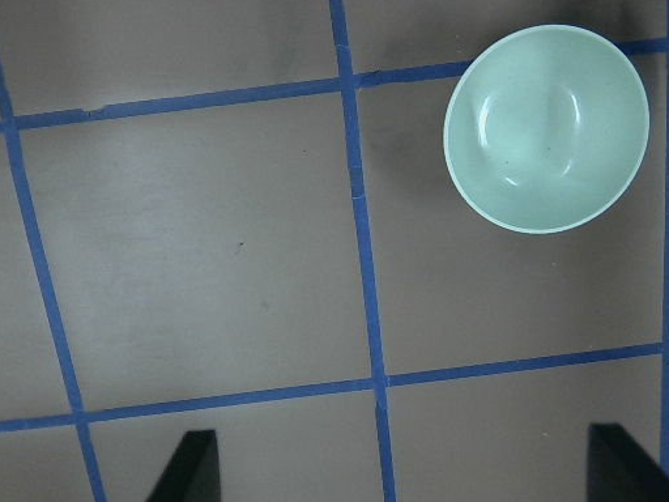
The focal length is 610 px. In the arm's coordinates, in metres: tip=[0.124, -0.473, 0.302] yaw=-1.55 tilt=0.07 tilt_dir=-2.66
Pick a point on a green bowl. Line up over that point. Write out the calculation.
Green bowl: at (546, 127)
Going straight down, the gripper lands at: (357, 226)
Offset right in the picture ~ 0.140 m
Offset up in the picture ~ 0.071 m
Picture right, in the arm's axes = (cos(yaw), sin(yaw)) = (cos(-1.55), sin(-1.55)) = (0.021, -1.000)
Picture up, in the arm's axes = (-sin(yaw), cos(yaw)) = (1.000, 0.021)
Move = offset right * picture right + offset up * picture up = 0.140 * (0.021, -1.000) + 0.071 * (1.000, 0.021) = (0.074, -0.139) m
Goal = tip + move = (0.124, -0.473) + (0.074, -0.139) = (0.198, -0.612) m
Distance to move = sqrt(0.074**2 + (-0.139)**2) = 0.157 m
Lined up to begin with (within 0.02 m)? 0.157 >= 0.02, so no
